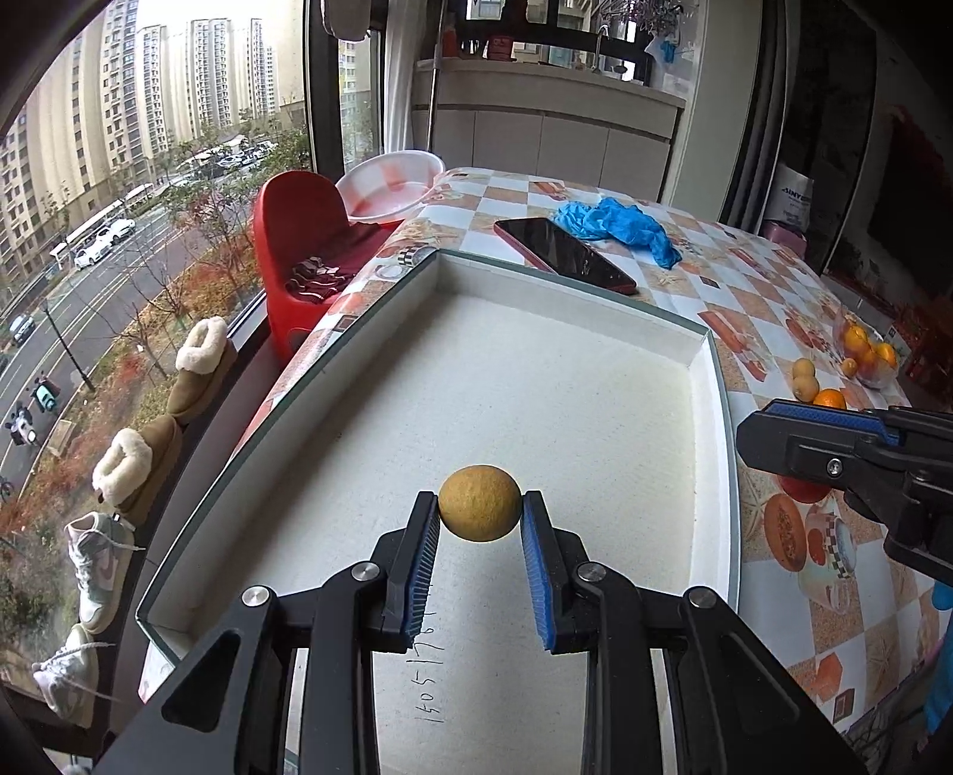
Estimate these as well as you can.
Q: I need the width of the round brown fruit at (477, 501). [centimetres]
A: About 2.6 cm.
Q: The phone at (547, 246) — depth (centimetres)?
A: Looks like 33.6 cm.
Q: Estimate the true distance between the phone at (547, 246) and the tray at (594, 394). [centimetres]
A: Around 19.5 cm, point to point.
Q: How far from the camera would you say the round brown fruit at (477, 501) is (centimetres)?
A: That's 10.8 cm.
Q: How much distance separates the camera from the tray at (594, 394) (centimetres)?
A: Approximately 21.4 cm.
